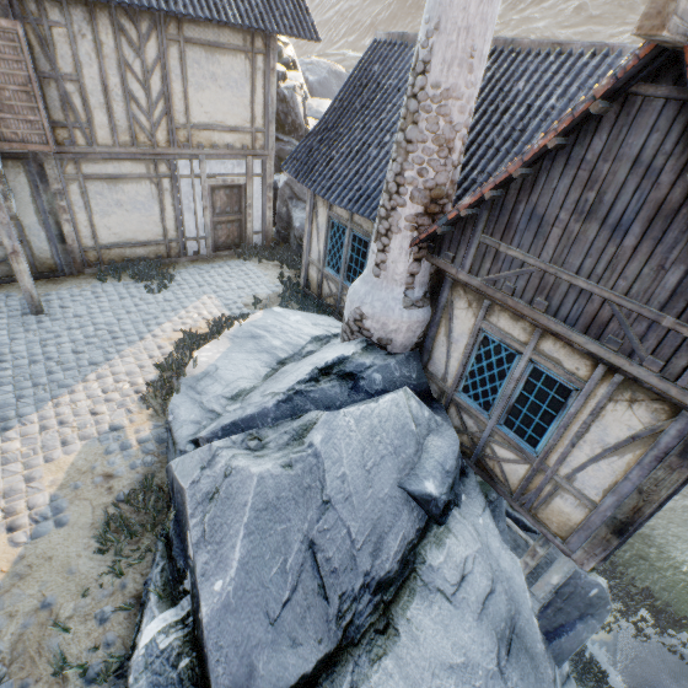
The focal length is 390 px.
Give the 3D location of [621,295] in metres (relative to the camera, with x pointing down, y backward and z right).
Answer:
(-0.51, -4.29, 2.97)

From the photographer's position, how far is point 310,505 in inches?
179

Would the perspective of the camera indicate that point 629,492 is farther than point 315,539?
Yes

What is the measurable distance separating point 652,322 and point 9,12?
1193 cm

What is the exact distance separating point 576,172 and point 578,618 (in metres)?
10.5

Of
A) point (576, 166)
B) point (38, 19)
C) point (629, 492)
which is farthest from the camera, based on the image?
point (38, 19)

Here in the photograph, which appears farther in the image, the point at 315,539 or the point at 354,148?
the point at 354,148

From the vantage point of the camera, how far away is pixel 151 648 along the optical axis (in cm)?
393

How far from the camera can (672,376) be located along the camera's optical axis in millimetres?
4083

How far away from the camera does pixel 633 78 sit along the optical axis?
3786mm

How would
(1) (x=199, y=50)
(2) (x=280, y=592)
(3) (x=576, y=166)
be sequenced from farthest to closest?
(1) (x=199, y=50), (3) (x=576, y=166), (2) (x=280, y=592)

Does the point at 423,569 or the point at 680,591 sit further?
the point at 680,591

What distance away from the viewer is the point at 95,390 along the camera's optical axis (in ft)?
23.6

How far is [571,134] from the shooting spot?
14.3ft

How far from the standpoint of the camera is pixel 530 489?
598cm

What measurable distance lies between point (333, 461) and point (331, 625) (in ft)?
5.83

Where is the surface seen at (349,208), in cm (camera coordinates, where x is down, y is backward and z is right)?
(-276, -820, 10)

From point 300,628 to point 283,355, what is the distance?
4984 mm

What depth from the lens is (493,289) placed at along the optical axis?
549 cm

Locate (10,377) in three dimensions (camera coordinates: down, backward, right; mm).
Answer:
(642, -7168, -6194)

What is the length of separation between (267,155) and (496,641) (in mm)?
12507

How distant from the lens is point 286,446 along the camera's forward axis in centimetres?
500

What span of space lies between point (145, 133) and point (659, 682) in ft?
75.2
